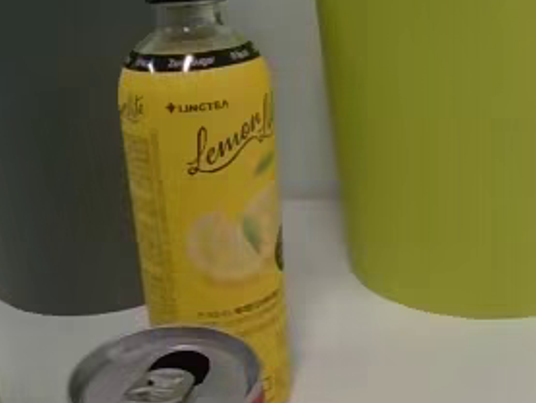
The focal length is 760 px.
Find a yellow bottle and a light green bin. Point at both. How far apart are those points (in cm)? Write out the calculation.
Yellow bottle: pixel (198, 115), depth: about 28.6 cm
Light green bin: pixel (492, 76), depth: about 35.9 cm
Gap across the image: about 14.2 cm
Depth gap = 35.9 - 28.6 = 7.3 cm
Total distance = sqrt(gap across the image^2 + depth gap^2) = sqrt(14.2^2 + 7.3^2) = 16.0 cm
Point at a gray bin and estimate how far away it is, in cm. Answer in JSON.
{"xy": [20, 51], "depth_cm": 38.7}
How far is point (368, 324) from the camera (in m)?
0.426
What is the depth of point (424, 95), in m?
0.376
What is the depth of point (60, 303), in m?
0.463
